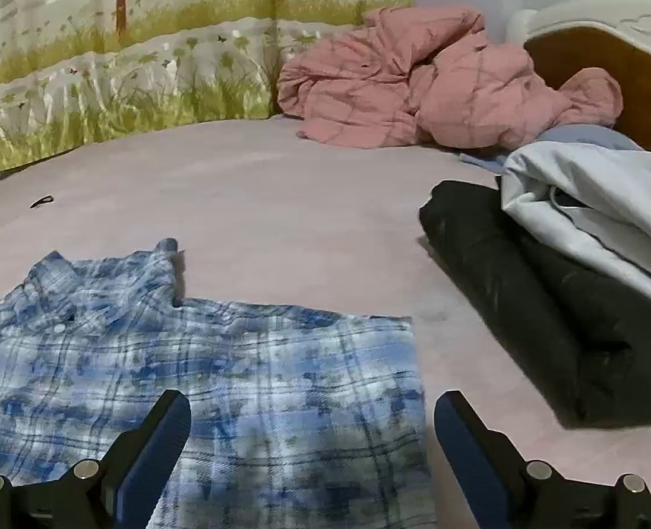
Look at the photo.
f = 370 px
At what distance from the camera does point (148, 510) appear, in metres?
0.063 metres
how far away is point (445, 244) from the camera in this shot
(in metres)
0.302 metres
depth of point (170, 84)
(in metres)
0.971 metres
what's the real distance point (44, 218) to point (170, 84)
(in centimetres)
68.0 centimetres
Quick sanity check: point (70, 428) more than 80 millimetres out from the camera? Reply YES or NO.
YES
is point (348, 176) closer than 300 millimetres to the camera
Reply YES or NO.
NO
